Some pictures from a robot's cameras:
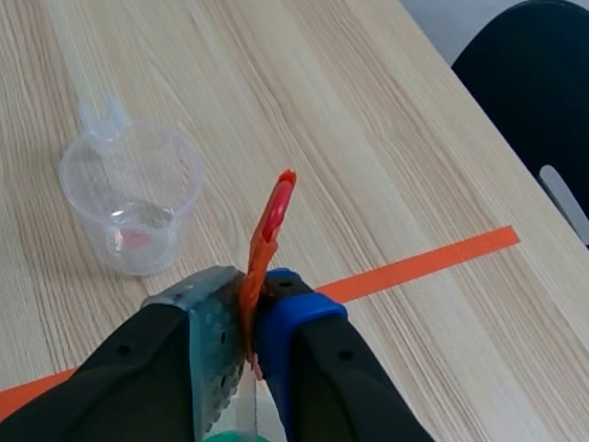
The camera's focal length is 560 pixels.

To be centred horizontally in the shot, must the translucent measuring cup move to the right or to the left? right
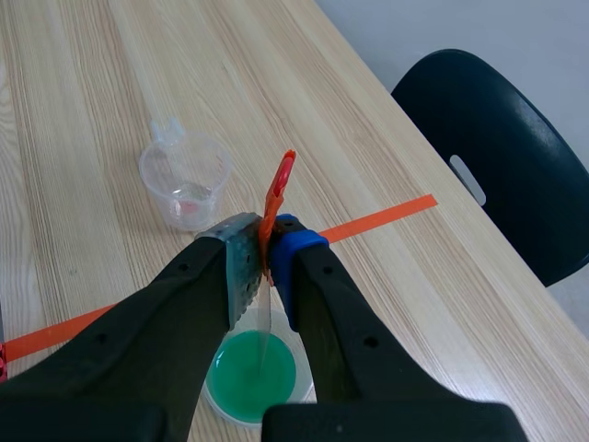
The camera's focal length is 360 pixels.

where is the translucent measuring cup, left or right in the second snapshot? left
